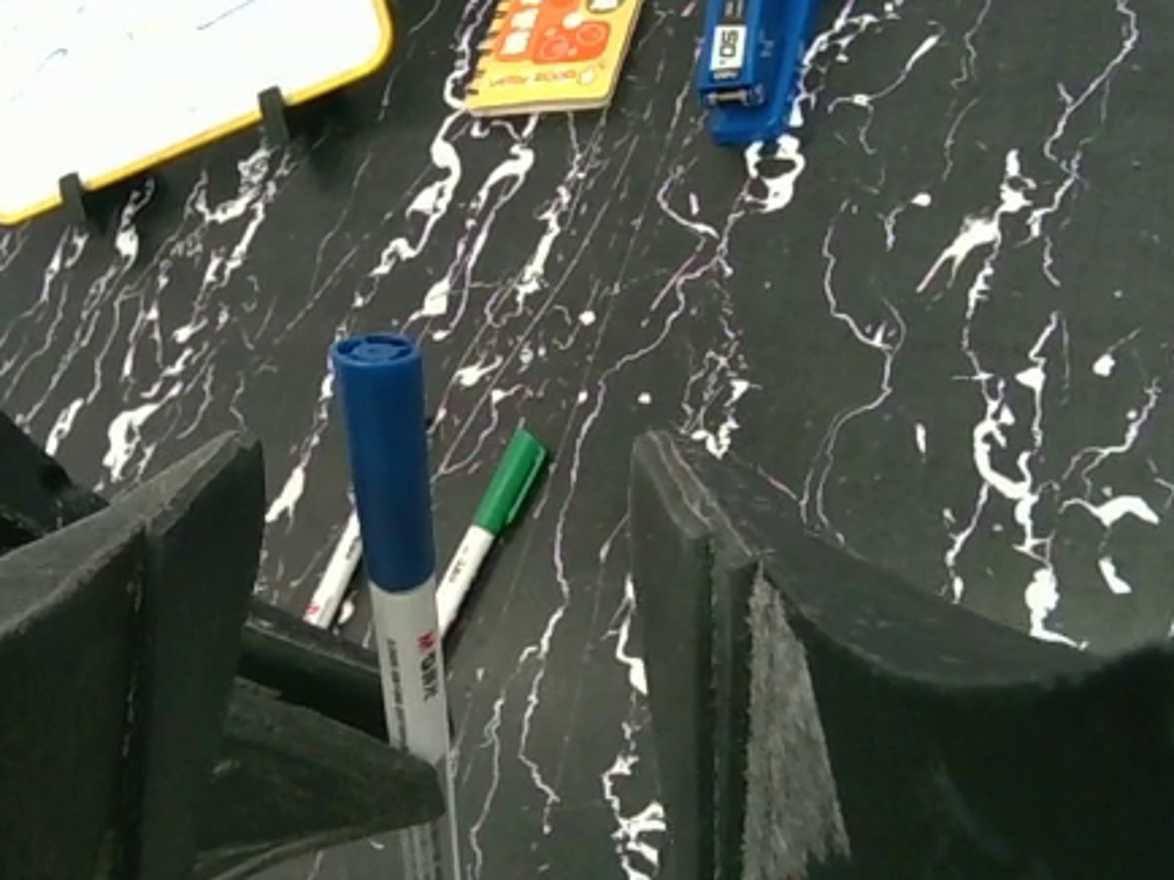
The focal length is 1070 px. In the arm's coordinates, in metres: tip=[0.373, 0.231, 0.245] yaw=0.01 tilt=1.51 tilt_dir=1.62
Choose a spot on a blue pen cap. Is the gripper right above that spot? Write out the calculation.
Blue pen cap: pixel (377, 369)
Where the gripper would land: (444, 452)
Error right in the image ≈ 0.000 m
Error up in the image ≈ 0.004 m
Image right, in the arm's axes = (cos(yaw), sin(yaw)) = (cos(0.01), sin(0.01)) = (1.000, 0.010)
Image up, in the arm's axes = (-sin(yaw), cos(yaw)) = (-0.010, 1.000)
Move = error right · image right + error up · image up = 0.000 · (1.000, 0.010) + 0.004 · (-0.010, 1.000) = (0.000, 0.004) m
Goal = tip + move = (0.373, 0.231) + (0.000, 0.004) = (0.373, 0.235) m
Length of the move = √(0.000² + 0.004²) = 0.004 m
Lined up (within 0.02 m)? 0.004 < 0.02, so yes
